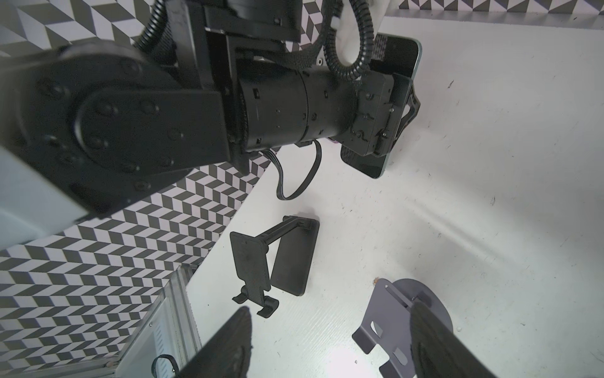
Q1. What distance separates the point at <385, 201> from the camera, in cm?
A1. The point at <385, 201> sits 30.3 centimetres from the camera.

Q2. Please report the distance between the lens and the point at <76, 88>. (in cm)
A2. The camera is separated from the point at <76, 88> by 8.1 centimetres.

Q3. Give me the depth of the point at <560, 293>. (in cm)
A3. The camera sees the point at <560, 293> at a depth of 19.3 centimetres.

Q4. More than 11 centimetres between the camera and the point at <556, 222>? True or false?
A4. true

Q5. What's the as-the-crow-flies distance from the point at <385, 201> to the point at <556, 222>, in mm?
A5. A straight line from the point at <385, 201> to the point at <556, 222> would be 171 millimetres long.

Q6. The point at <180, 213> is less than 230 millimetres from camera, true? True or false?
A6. false

